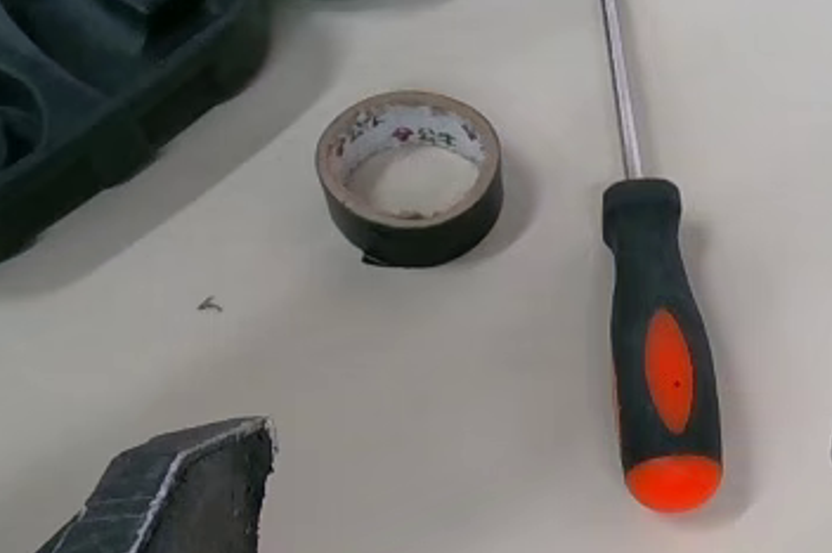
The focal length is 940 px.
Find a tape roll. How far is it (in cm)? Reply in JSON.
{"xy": [384, 121], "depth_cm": 27.8}
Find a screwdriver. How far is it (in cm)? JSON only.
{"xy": [663, 355], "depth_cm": 23.4}
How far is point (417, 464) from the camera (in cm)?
24.4
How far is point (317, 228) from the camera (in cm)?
28.4
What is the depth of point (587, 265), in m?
0.274
